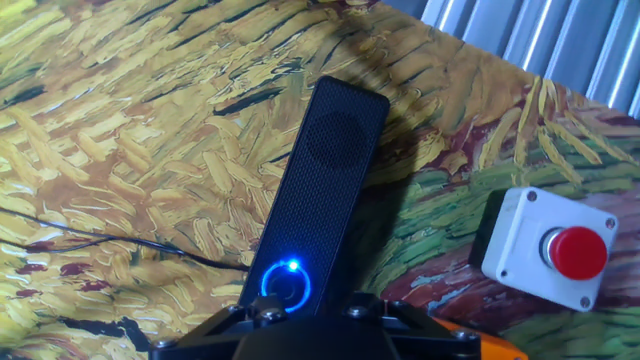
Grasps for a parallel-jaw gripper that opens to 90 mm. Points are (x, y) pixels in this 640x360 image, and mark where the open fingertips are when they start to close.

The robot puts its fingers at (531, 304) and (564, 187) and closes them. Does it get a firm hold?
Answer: Yes

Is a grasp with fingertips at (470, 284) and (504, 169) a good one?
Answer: No

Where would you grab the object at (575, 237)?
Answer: [[544, 311], [574, 189]]

